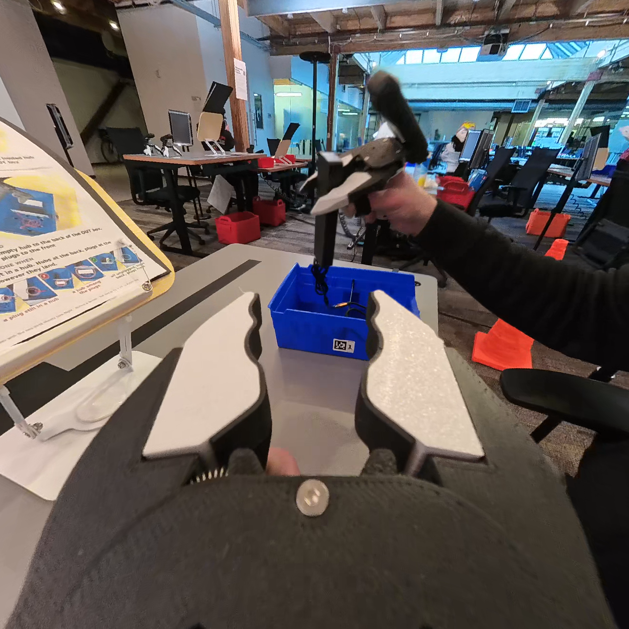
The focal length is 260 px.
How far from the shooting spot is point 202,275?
797mm

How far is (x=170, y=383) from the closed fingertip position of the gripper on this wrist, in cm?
8.4

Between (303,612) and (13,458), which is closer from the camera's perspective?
(303,612)

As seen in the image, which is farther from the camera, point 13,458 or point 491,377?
point 491,377

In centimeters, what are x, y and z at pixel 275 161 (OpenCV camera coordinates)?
(-53.8, -210.2, 362.9)

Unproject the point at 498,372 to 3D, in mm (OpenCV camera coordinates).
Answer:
(1019, 321, 1464)

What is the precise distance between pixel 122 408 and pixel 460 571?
0.080 m

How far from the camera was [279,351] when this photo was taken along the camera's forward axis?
0.530m

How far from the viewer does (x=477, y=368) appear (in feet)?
4.863

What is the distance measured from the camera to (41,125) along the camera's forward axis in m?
4.931

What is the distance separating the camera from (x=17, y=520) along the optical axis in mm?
290

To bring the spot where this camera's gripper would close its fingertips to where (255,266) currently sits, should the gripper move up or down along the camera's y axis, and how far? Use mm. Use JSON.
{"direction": "up", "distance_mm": 149}

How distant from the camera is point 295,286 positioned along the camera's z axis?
635 millimetres

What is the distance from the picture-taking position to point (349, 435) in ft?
1.258

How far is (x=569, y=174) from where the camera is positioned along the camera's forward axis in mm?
3367

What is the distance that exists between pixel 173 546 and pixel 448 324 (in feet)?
6.640

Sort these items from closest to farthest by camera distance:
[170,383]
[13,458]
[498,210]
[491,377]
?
[170,383], [13,458], [491,377], [498,210]

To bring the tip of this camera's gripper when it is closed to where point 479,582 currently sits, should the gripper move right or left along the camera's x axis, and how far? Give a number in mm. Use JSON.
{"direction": "right", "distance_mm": 24}

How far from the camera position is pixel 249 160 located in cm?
290.4

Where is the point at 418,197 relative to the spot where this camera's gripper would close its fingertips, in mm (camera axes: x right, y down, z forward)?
(151, -160, 240)

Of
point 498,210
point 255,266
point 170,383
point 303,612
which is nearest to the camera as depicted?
point 303,612

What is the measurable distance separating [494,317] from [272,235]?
2523 mm

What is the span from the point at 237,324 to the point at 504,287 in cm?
43.8

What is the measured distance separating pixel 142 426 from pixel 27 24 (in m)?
8.670

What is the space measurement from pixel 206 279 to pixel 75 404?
1.445ft

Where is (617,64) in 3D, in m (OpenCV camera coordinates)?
(5.532, -4.569, 4.820)
